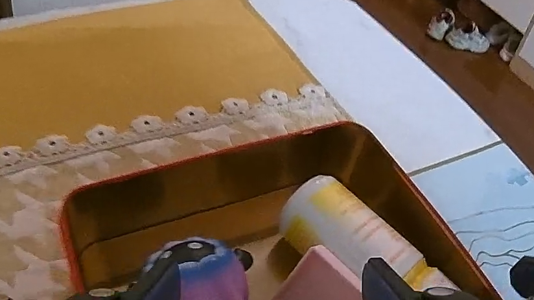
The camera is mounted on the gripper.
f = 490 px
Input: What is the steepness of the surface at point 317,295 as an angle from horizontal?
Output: Around 51 deg
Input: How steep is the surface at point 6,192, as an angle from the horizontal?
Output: Around 1 deg
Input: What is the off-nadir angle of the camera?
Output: Around 45 deg
